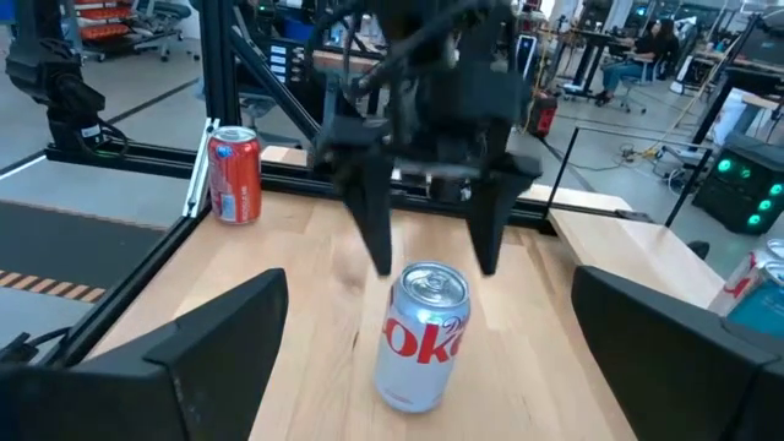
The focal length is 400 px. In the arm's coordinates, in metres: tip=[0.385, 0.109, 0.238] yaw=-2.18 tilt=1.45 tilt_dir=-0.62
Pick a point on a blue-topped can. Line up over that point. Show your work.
Blue-topped can: pixel (757, 312)
Where the gripper would land: below the image
Gap right in the image ≈ 0.265 m
Gap up in the image ≈ 0.135 m
Image right, in the arm's axes = (cos(yaw), sin(yaw)) = (cos(-2.18), sin(-2.18)) = (-0.572, -0.820)
Image up, in the arm's axes = (-sin(yaw), cos(yaw)) = (0.820, -0.572)
Move = gap right * image right + gap up * image up = 0.265 * (-0.572, -0.820) + 0.135 * (0.820, -0.572) = (-0.041, -0.295) m
Goal = tip + move = (0.385, 0.109) + (-0.041, -0.295) = (0.344, -0.186) m
Distance to move = sqrt((-0.041)^2 + (-0.295)^2) = 0.298 m
Lined up already (within 0.02 m)? 0.298 >= 0.02, so no
